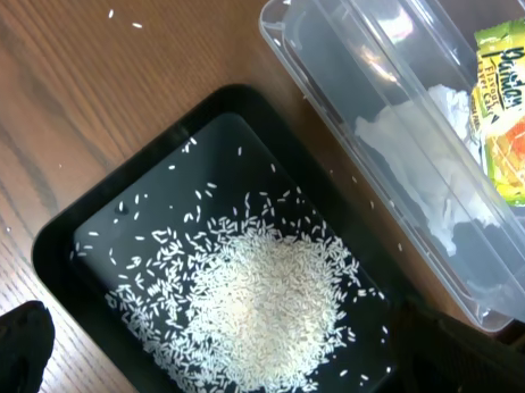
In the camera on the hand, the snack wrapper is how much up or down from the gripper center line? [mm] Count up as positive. 11
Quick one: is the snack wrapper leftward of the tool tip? No
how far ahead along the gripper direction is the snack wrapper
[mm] 187
